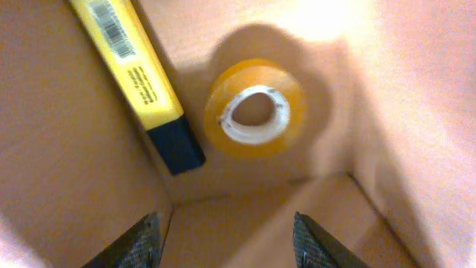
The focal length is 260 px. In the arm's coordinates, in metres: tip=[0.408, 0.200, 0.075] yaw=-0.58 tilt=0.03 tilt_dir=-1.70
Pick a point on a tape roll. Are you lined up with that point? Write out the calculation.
Tape roll: pixel (256, 76)
Where the gripper would land: (227, 140)
Error right in the image ≈ 0.016 m
Error up in the image ≈ 0.038 m
Image right, in the arm's axes = (cos(yaw), sin(yaw)) = (cos(-0.58), sin(-0.58)) = (0.836, -0.548)
Image up, in the arm's axes = (-sin(yaw), cos(yaw)) = (0.548, 0.836)
Move = error right × image right + error up × image up = 0.016 × (0.836, -0.548) + 0.038 × (0.548, 0.836) = (0.034, 0.023) m
Goal = tip + move = (0.408, 0.200) + (0.034, 0.023) = (0.442, 0.223) m
Distance to move = √(0.034² + 0.023²) = 0.041 m
Lined up (within 0.02 m)? 0.041 ≥ 0.02, so no
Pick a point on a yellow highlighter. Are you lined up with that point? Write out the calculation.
Yellow highlighter: pixel (101, 4)
Where the gripper would land: (227, 140)
Error right in the image ≈ -0.060 m
Error up in the image ≈ 0.073 m
Image right, in the arm's axes = (cos(yaw), sin(yaw)) = (cos(-0.58), sin(-0.58)) = (0.836, -0.548)
Image up, in the arm's axes = (-sin(yaw), cos(yaw)) = (0.548, 0.836)
Move = error right × image right + error up × image up = -0.060 × (0.836, -0.548) + 0.073 × (0.548, 0.836) = (-0.010, 0.094) m
Goal = tip + move = (0.408, 0.200) + (-0.010, 0.094) = (0.398, 0.294) m
Distance to move = √((-0.010)² + 0.094²) = 0.095 m
Lined up (within 0.02 m)? 0.095 ≥ 0.02, so no
